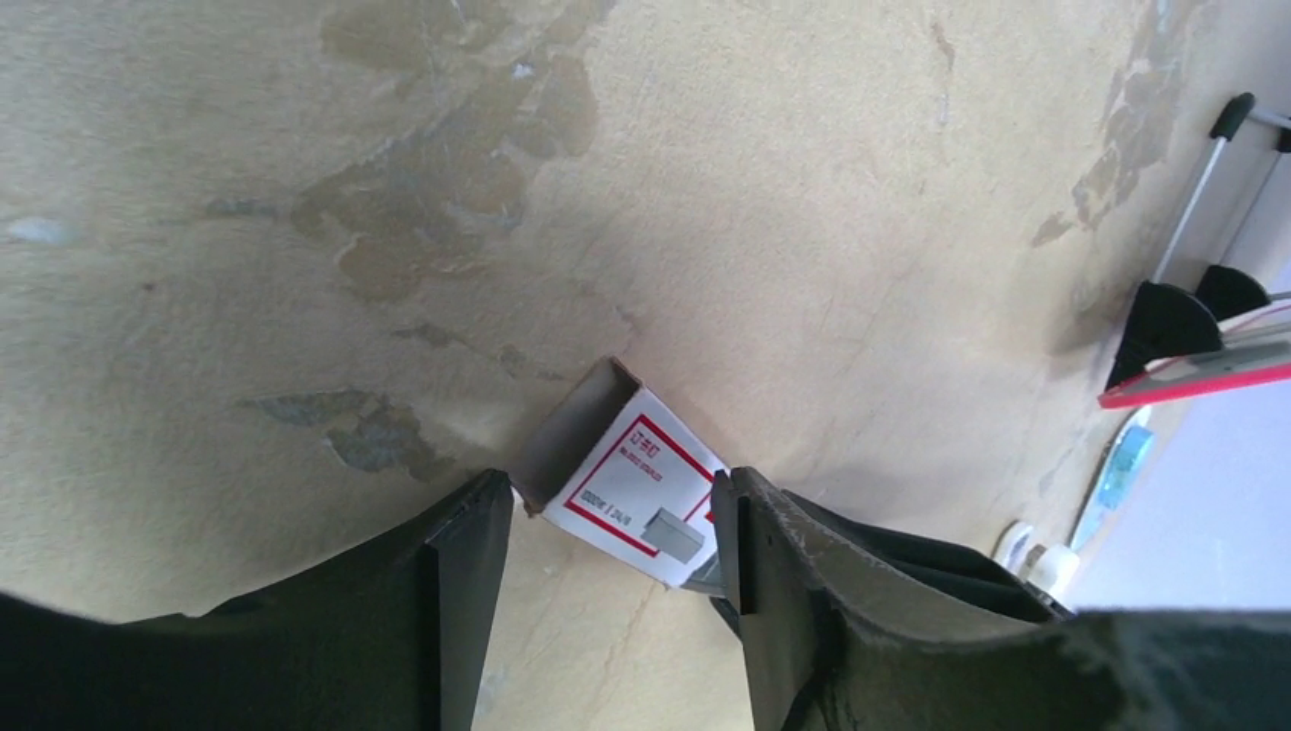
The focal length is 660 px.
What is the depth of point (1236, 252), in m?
0.483
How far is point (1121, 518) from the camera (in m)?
0.702
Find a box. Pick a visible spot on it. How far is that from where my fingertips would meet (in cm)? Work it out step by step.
Where the fingertips would meet: pixel (620, 482), depth: about 14.8 cm
Box: pixel (611, 471), depth: about 16.4 cm
Ahead = object depth - fingertip depth = 16.4 - 14.8 = 1.6 cm
Right of the fingertips: about -0.3 cm
Down from the fingertips: about 0.0 cm
Straight-line distance = sqrt(ahead^2 + right^2 + down^2) = sqrt(1.6^2 + (-0.3)^2 + 0.0^2) = 1.6 cm
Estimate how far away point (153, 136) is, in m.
0.088
